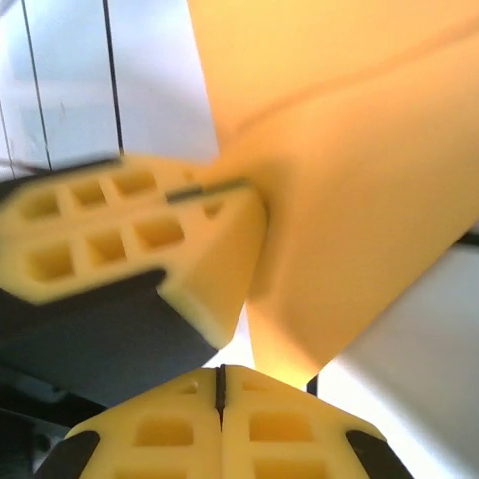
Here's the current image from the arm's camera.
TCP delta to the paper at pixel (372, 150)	3.0 cm to the right, 5.4 cm up, 1.2 cm forward
